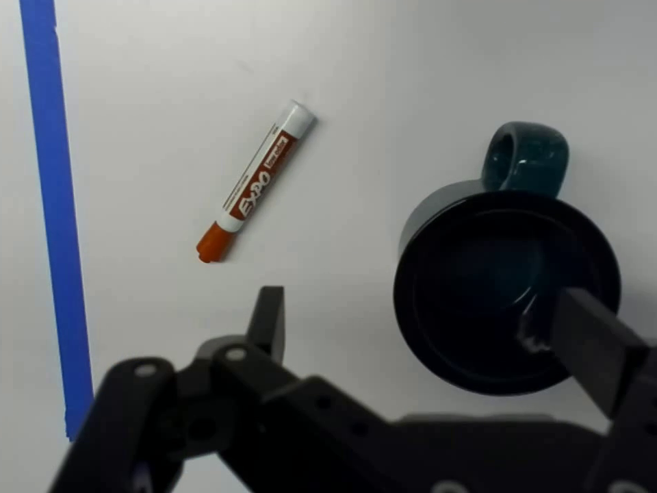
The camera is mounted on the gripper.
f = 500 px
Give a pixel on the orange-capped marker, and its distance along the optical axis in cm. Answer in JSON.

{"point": [257, 181], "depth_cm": 32.0}

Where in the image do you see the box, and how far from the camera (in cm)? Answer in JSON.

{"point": null, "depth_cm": null}

